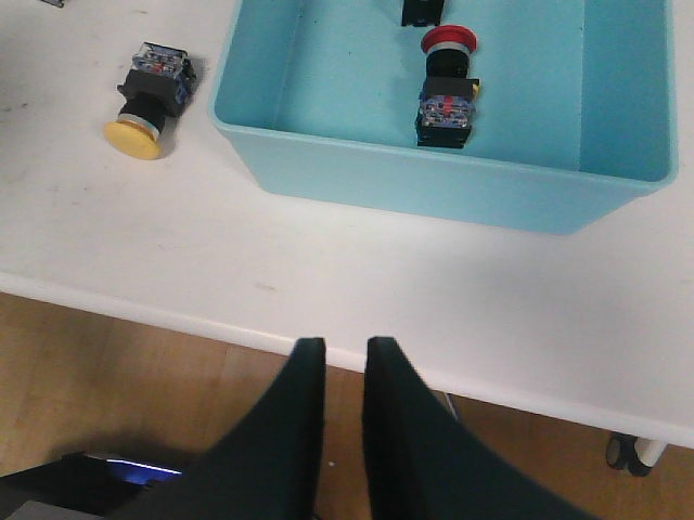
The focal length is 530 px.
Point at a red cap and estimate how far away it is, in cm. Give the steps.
Position in the image: (461, 35)
Endpoints: (422, 39), (476, 39)
Span in the image = 476 - 422 = 54 px
Actual span ≈ 3.7 cm
Distance = focal length · actual span / span in the image = 530 · 3.7 / 54 = 36.3 cm
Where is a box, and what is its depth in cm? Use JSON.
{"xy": [315, 102], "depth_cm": 39.8}
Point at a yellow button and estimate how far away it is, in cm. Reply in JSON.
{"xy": [128, 138], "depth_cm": 36.2}
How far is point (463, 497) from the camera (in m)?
0.06
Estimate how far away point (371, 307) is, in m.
0.35
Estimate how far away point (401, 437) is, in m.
0.07
